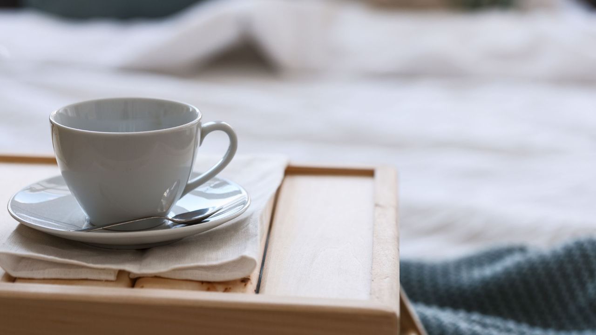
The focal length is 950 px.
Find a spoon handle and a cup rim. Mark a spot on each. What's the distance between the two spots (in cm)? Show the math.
Spoon handle: at (115, 224), depth ≈ 58.1 cm
Cup rim: at (127, 133), depth ≈ 56.0 cm
Difference in the image plane ≈ 5.5 cm
Depth difference = 58.1 − 56.0 = 2.1 cm
Straight-line distance = √(difference in the image plane² + depth difference²) = √(5.5² + 2.1²) = 5.9 cm
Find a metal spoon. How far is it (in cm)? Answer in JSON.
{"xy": [176, 218], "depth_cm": 60.0}
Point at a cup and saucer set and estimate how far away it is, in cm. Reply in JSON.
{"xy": [130, 176], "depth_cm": 57.0}
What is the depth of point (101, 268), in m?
0.565
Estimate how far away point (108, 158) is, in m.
0.562
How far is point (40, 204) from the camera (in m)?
0.619
